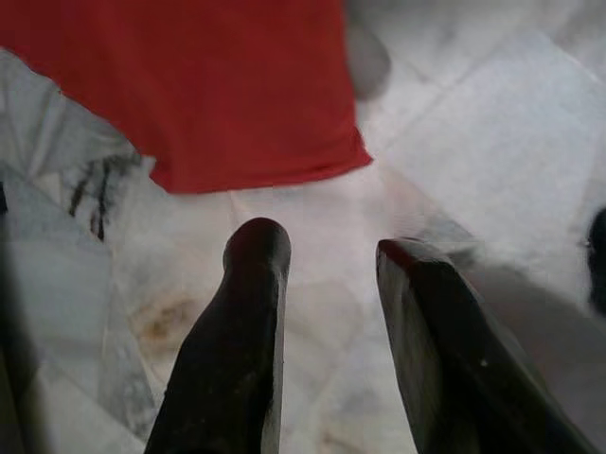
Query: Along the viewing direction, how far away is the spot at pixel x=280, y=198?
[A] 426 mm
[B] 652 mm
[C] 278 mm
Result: [B] 652 mm
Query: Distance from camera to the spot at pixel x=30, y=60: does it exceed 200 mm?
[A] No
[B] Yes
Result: [B] Yes
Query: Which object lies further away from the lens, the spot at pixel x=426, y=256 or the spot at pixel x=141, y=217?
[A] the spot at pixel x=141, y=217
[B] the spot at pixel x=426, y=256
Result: [A] the spot at pixel x=141, y=217
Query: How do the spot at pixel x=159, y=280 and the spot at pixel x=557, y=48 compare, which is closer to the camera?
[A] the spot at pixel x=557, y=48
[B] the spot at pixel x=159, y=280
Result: [A] the spot at pixel x=557, y=48
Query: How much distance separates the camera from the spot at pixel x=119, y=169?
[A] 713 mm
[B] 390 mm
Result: [A] 713 mm
